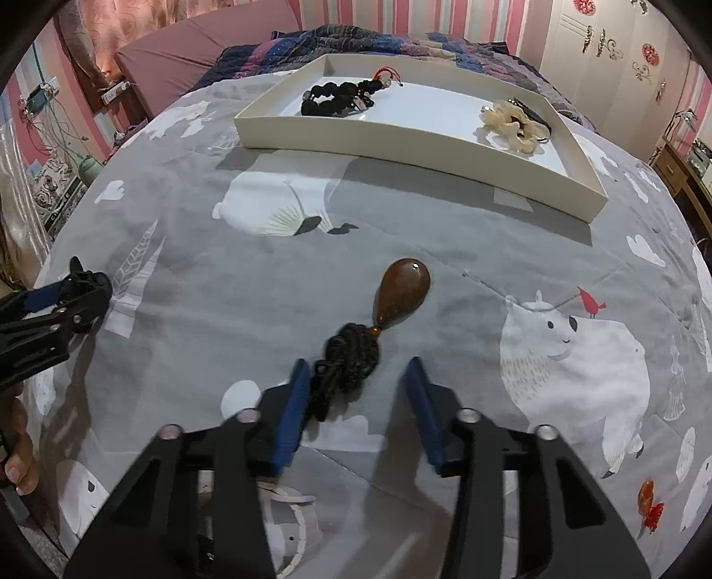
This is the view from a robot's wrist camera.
[request] Straight-line distance, the brown teardrop pendant at (402, 290) to the shallow white tray at (418, 147)?
[reply] 117 millimetres
[request] Measure the width of the brown teardrop pendant from the image.
[reply] 23 millimetres
[request] Which is the more distant of the brown teardrop pendant and the shallow white tray?
[reply] the shallow white tray
